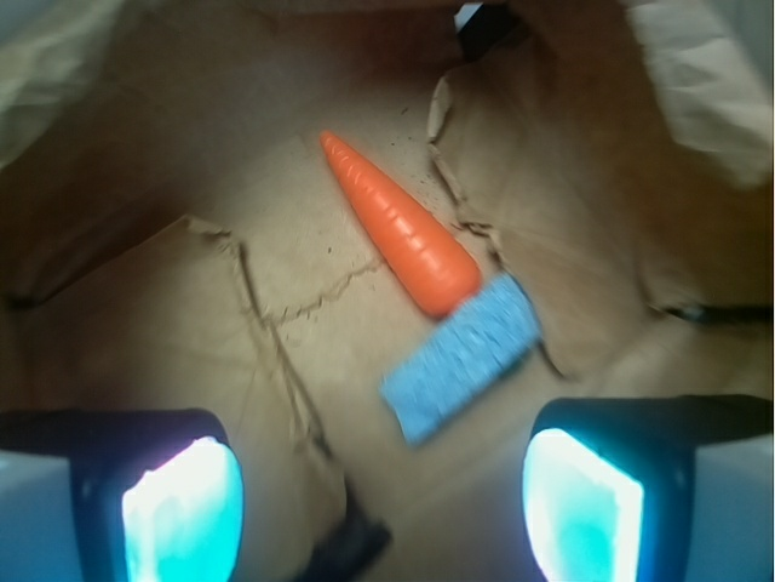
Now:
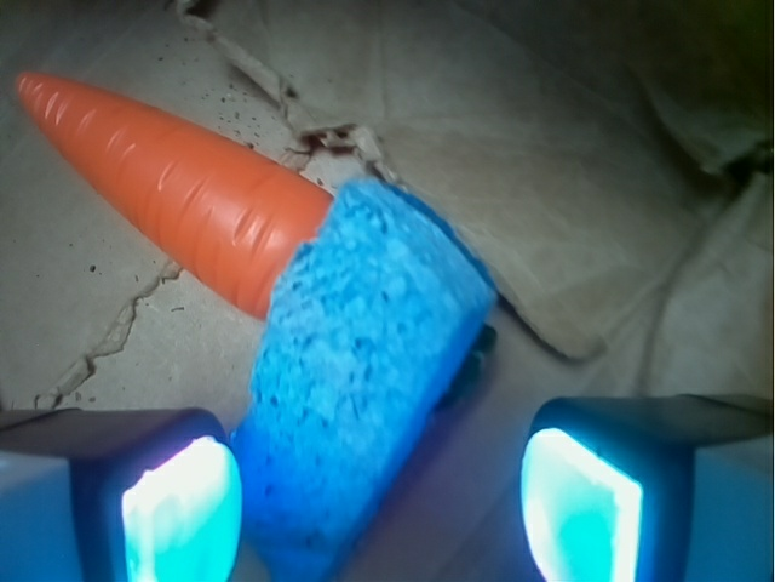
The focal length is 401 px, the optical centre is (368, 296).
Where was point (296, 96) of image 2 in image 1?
[466, 200]
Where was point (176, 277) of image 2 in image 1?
[375, 270]
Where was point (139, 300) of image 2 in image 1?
[352, 276]
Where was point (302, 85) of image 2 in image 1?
[470, 194]
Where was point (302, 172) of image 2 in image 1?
[455, 238]
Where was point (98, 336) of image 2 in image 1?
[327, 288]
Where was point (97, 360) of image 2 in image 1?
[323, 301]
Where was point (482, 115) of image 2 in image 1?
[554, 239]
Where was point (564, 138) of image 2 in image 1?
[591, 265]
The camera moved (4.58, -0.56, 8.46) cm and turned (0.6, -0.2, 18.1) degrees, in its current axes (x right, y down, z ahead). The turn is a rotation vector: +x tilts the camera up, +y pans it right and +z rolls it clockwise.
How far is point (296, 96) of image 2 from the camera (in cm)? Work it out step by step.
In image 1: (466, 200)
Lens distortion: small
Without the rotation = (466, 200) rotated by (-0.6, 0.2, -18.1) degrees = (433, 178)
Disparity in x = 433 - 296 = 137 px
Pixels from centre = 433 - 368 = 65 px
Depth = (focal length × move right - pixels from centre × move ahead) / disparity = (401 × 4.58 - 65 × 8.46) / 137 = (1836.58 - 549.9) / 137 = 1286.68 / 137 = 9.4 cm
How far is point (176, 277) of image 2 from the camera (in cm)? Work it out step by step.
In image 1: (375, 270)
Lens distortion: small
Without the rotation = (375, 270) rotated by (-0.6, 0.2, -18.1) degrees = (369, 273)
Disparity in x = 369 - 176 = 193 px
Pixels from centre = 369 - 368 = 1 px
Depth = (focal length × move right - pixels from centre × move ahead) / disparity = (401 × 4.58 - 1 × 8.46) / 193 = (1836.58 - 8.46) / 193 = 1828.12 / 193 = 9.5 cm
